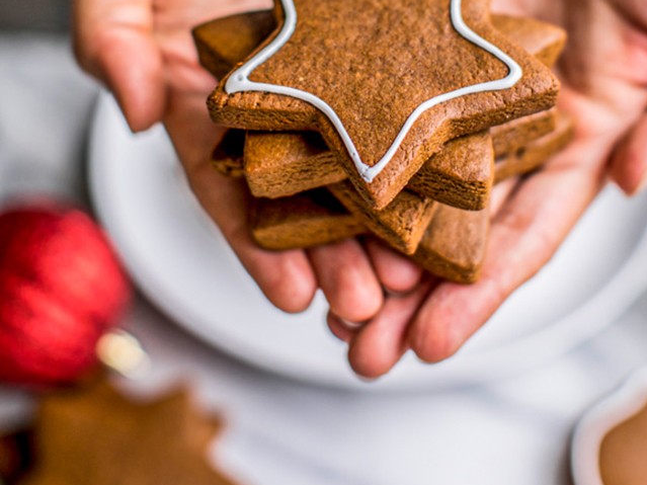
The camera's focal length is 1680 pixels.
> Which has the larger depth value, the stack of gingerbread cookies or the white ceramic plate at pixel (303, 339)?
white ceramic plate
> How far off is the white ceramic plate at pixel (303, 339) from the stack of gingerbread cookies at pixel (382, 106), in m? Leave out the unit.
0.145
